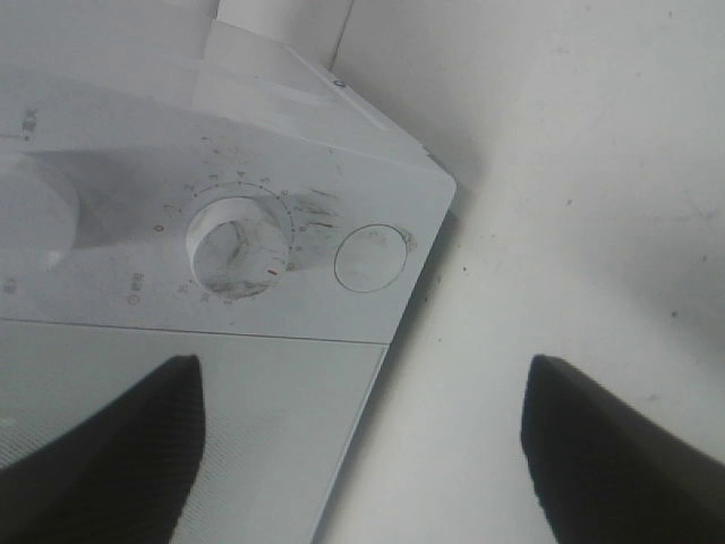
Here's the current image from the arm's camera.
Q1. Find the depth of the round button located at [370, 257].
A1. around 25.6 cm

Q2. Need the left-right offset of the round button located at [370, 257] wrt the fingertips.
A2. 0.7 cm to the right

